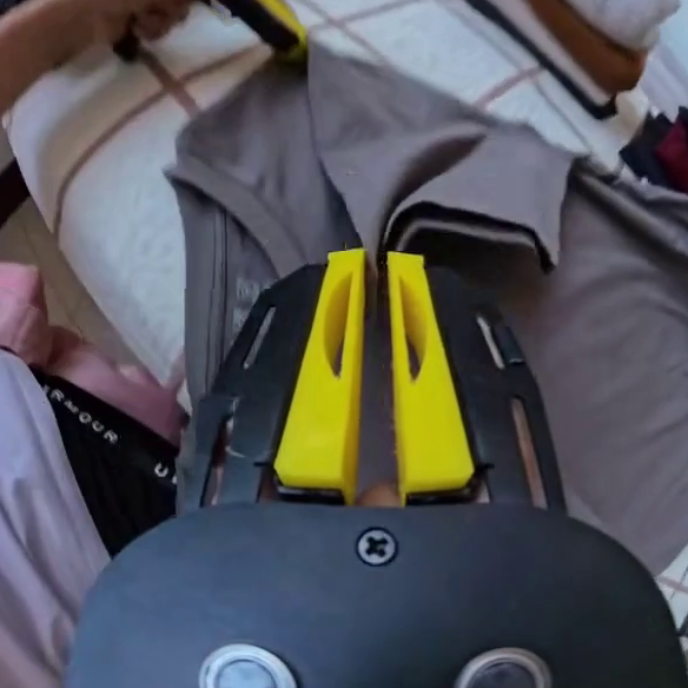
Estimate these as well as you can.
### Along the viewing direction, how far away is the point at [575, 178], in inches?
It's roughly 10.9 inches from the lens.

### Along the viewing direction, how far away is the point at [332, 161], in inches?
It's roughly 9.1 inches from the lens.

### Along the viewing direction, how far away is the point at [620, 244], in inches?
It's roughly 11.8 inches from the lens.

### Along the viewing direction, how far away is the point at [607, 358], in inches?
It's roughly 10.9 inches from the lens.

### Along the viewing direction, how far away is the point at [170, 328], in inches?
It's roughly 9.4 inches from the lens.

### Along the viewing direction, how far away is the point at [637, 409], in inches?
It's roughly 11.1 inches from the lens.

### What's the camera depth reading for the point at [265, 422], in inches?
Estimated at 2.9 inches.

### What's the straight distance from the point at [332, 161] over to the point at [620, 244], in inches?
Just about 14.1 inches.

